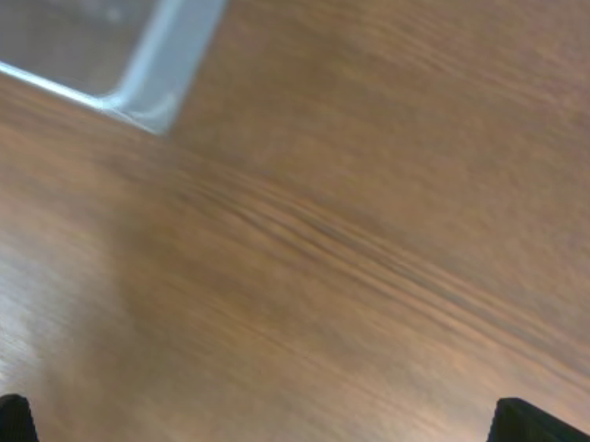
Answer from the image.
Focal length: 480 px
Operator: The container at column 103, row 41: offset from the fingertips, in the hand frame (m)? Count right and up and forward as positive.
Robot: -0.133, 0.061, 0.366
